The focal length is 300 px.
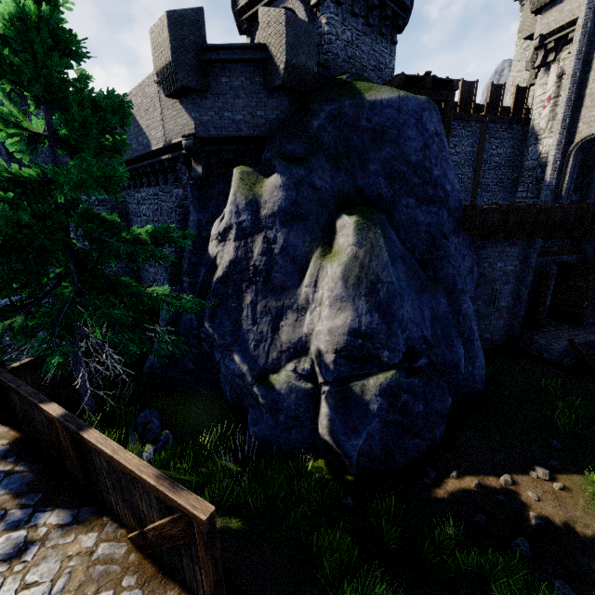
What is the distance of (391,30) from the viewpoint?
43.2 feet

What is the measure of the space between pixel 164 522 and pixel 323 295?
5.56 metres

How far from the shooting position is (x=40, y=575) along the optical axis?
3.80 m

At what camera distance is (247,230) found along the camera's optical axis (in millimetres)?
8711

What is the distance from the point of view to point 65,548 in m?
4.12

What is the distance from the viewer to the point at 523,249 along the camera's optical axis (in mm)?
11656

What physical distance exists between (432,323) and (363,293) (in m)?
2.24

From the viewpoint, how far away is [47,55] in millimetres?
5445

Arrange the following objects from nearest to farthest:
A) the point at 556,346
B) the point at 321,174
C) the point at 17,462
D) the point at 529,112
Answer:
the point at 17,462 → the point at 321,174 → the point at 556,346 → the point at 529,112

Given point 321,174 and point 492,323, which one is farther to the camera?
point 492,323

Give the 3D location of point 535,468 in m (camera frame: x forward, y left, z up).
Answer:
(6.82, -5.45, -3.91)

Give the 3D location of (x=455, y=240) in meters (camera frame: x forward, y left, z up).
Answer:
(10.06, -5.33, 1.93)

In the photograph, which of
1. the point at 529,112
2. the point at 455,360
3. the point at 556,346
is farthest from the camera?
the point at 529,112

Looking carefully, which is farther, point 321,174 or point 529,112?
point 529,112

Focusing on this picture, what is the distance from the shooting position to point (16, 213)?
4.81m

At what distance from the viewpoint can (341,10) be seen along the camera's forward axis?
35.9ft

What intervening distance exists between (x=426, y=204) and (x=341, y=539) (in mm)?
9125

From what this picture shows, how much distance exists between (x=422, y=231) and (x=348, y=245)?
3.15 meters

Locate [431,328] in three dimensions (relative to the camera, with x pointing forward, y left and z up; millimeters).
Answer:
(8000, -3612, -837)

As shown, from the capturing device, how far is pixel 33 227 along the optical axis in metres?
5.62

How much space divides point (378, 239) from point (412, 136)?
466 centimetres

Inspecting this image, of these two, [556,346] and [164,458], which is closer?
[164,458]

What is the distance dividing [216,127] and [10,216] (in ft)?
23.1
